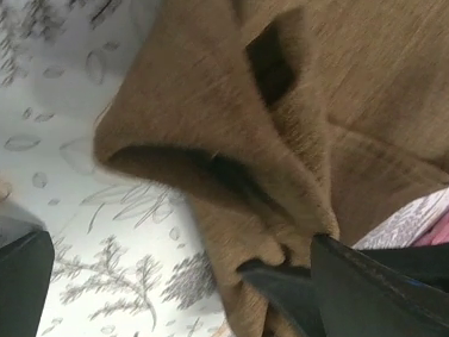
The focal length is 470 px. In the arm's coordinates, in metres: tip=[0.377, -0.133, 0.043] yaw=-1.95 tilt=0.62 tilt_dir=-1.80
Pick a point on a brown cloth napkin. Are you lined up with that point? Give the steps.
Brown cloth napkin: at (405, 45)
Spot straight below the gripper: (138, 197)
Error right in the image: about 0.119 m
Error up in the image: about 0.027 m
Image right, in the arm's axes = (cos(yaw), sin(yaw)) = (cos(-1.95), sin(-1.95)) = (-0.370, -0.929)
Image up, in the arm's axes = (-sin(yaw), cos(yaw)) = (0.929, -0.370)
Move = error right * image right + error up * image up = 0.119 * (-0.370, -0.929) + 0.027 * (0.929, -0.370) = (-0.019, -0.121) m
Target = tip + move = (0.377, -0.133) + (-0.019, -0.121) = (0.358, -0.254) m
Distance to move = sqrt((-0.019)^2 + (-0.121)^2) = 0.122 m
Lined up (within 0.02 m)? 0.122 >= 0.02, so no
